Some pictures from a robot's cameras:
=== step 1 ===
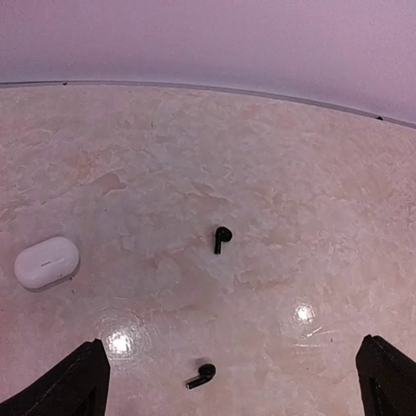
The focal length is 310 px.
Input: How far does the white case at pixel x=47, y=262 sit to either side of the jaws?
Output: For the white case at pixel x=47, y=262: 16.6 cm left.
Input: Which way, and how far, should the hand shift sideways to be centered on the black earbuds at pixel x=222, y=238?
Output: Best guess: 0.6 cm left.
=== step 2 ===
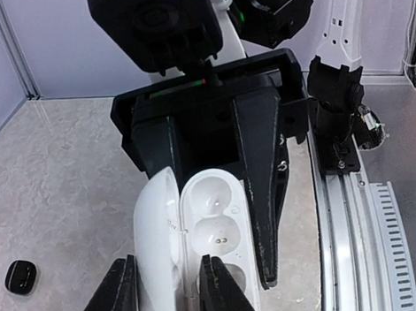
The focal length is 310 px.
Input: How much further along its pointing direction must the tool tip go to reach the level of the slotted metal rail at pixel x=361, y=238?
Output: About 16.6 cm along the axis.
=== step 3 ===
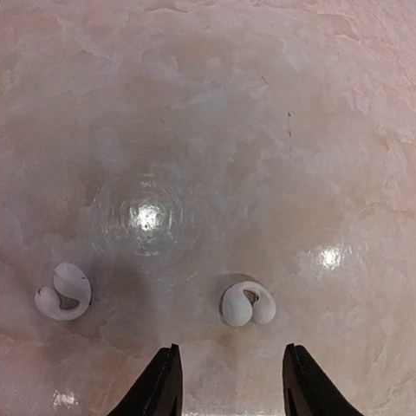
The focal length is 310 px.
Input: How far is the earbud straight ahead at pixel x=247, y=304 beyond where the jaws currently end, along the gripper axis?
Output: Roughly 4.6 cm.
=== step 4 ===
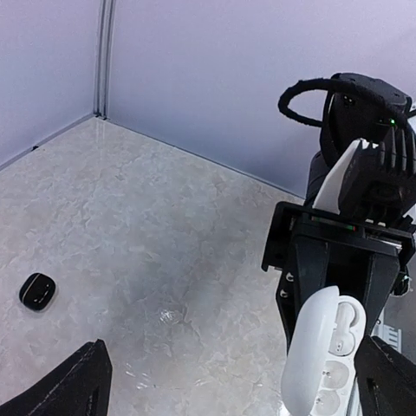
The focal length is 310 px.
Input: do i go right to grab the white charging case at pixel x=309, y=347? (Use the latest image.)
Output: Yes.
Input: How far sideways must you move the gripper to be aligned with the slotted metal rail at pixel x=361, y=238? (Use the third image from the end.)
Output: Around 26.4 cm right.
